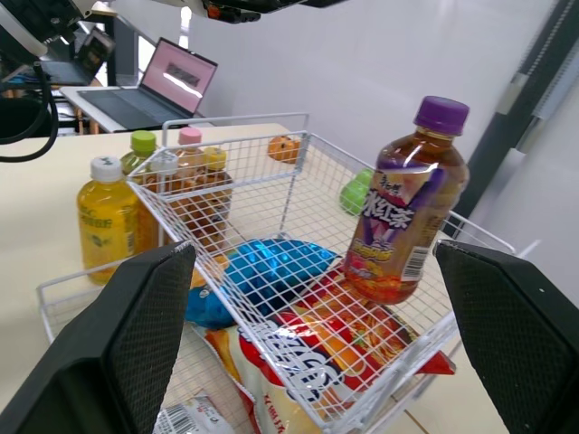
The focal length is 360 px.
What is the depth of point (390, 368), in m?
0.166
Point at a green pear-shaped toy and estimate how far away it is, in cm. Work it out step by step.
Pixel: (353, 196)
Edge pixels: (348, 212), (360, 172)
Size in pixels = √((360 − 348)² + (212 − 172)²) = 42 px
Actual size ≈ 7.9 cm
Distance = focal length × actual size / size in pixels = 360 × 7.9 / 42 = 67.7 cm
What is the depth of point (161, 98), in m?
1.257
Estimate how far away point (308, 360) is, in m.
0.291
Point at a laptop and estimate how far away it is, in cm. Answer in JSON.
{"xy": [174, 85], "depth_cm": 122.8}
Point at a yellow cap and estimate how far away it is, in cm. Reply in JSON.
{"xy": [215, 157], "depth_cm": 42.7}
